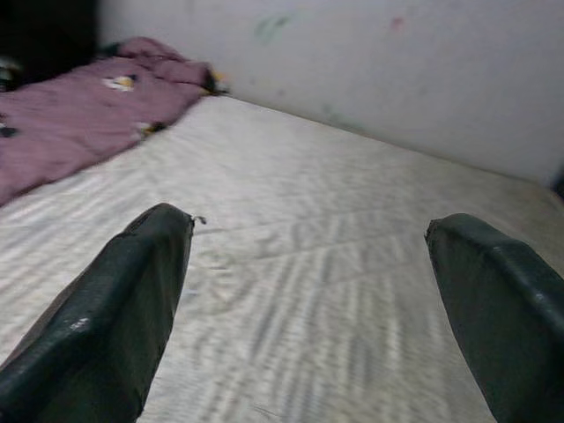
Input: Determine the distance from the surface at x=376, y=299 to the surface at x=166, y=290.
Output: The distance is about 613 mm.
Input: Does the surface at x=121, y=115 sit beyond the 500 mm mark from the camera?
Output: Yep
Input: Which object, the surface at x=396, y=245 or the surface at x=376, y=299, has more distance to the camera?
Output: I think the surface at x=396, y=245.
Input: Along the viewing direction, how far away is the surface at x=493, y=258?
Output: Estimated at 72 mm.
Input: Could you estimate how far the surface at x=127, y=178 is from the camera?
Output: Approximately 805 mm.
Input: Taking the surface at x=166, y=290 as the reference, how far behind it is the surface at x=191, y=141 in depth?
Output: The surface at x=191, y=141 is 937 mm farther back.
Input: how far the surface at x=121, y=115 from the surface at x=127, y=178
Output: ~296 mm
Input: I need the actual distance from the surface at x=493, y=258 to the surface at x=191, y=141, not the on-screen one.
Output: Estimated: 1012 mm.
